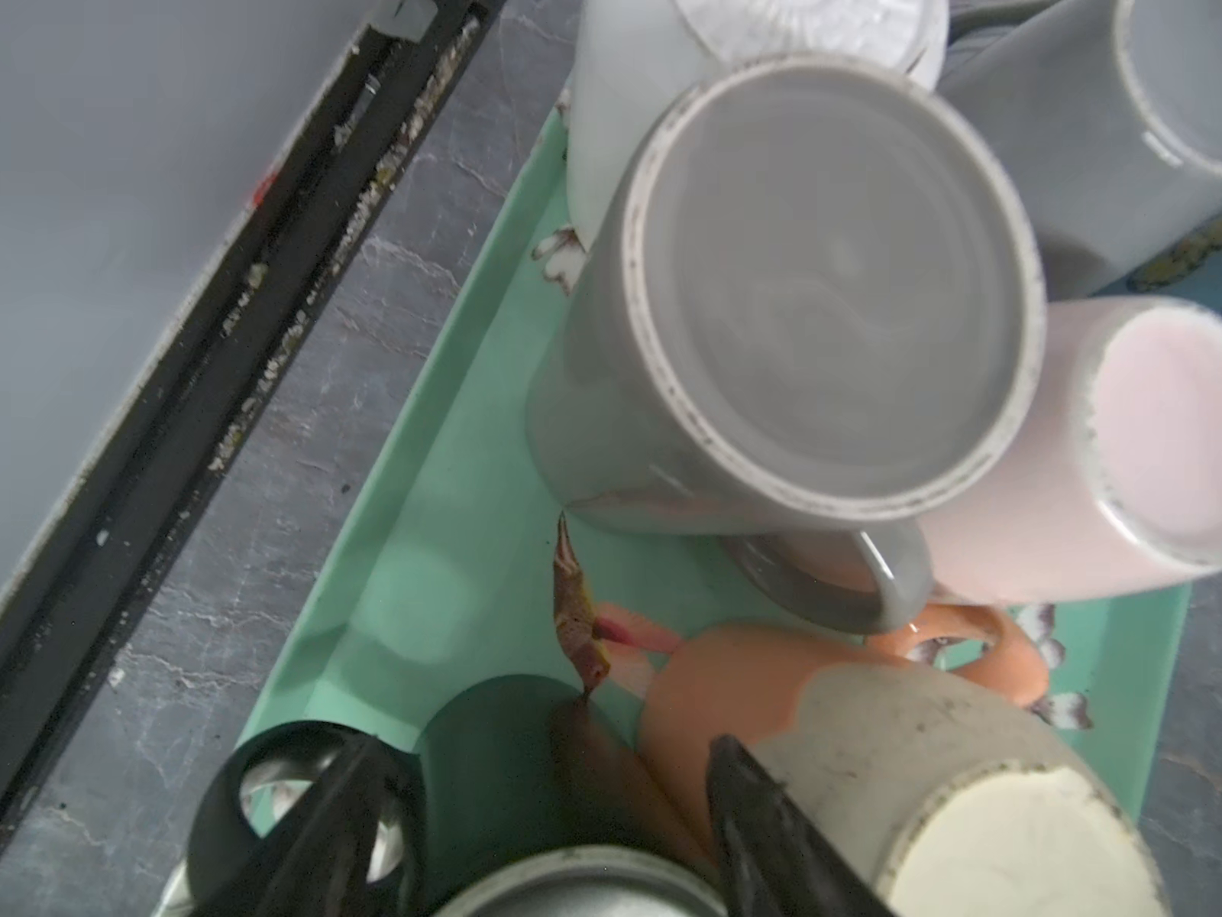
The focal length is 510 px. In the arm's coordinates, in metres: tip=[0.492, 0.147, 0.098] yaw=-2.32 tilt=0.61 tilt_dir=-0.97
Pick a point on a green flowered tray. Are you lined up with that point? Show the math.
Green flowered tray: pixel (428, 613)
Spot straight below the gripper: (501, 656)
Offset right in the picture ~ -0.025 m
Offset up in the picture ~ 0.015 m
Picture right, in the arm's axes = (cos(yaw), sin(yaw)) = (cos(-2.32), sin(-2.32)) = (-0.681, -0.732)
Picture up, in the arm's axes = (-sin(yaw), cos(yaw)) = (0.732, -0.681)
Move = offset right * picture right + offset up * picture up = -0.025 * (-0.681, -0.732) + 0.015 * (0.732, -0.681) = (0.028, 0.008) m
New position = tip + move = (0.492, 0.147) + (0.028, 0.008) = (0.520, 0.155) m
Distance to move = sqrt(0.028**2 + 0.008**2) = 0.029 m
Lined up (within 0.02 m)? 0.029 >= 0.02, so no
